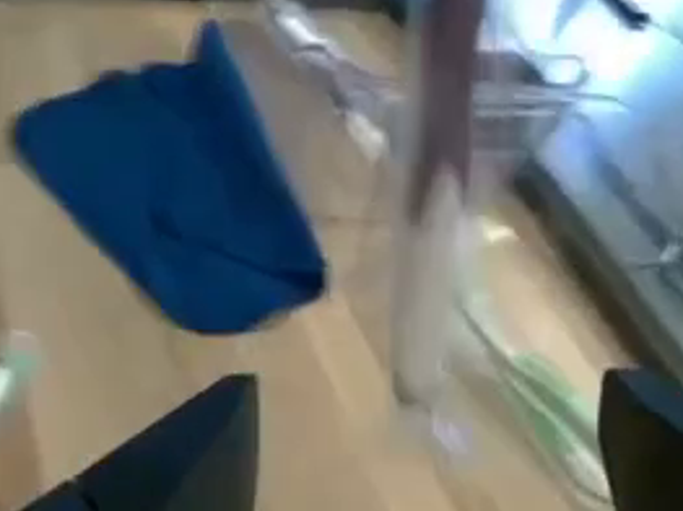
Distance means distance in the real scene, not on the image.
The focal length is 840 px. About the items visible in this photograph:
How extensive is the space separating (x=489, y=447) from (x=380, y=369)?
64 mm

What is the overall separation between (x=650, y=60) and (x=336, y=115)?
2.83 metres

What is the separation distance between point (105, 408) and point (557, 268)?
11.18 inches

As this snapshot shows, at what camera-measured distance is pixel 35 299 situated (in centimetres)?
38.2

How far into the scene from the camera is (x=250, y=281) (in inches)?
16.74

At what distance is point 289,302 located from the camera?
1.392 ft

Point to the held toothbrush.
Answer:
[424, 156]

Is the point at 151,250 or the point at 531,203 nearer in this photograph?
the point at 151,250

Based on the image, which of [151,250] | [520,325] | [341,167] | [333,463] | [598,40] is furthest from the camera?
[598,40]

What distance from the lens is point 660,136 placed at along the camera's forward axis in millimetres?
2682

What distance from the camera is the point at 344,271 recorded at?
1.489ft

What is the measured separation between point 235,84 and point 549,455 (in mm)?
278

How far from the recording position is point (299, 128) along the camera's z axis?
529 millimetres

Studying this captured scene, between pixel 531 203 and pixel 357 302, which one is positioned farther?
pixel 531 203

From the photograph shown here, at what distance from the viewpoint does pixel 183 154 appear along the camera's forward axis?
477mm

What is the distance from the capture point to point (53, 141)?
18.01 inches

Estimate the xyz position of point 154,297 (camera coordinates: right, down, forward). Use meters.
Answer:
(-0.088, 0.020, 0.401)

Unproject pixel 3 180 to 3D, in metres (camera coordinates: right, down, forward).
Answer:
(-0.170, -0.038, 0.429)
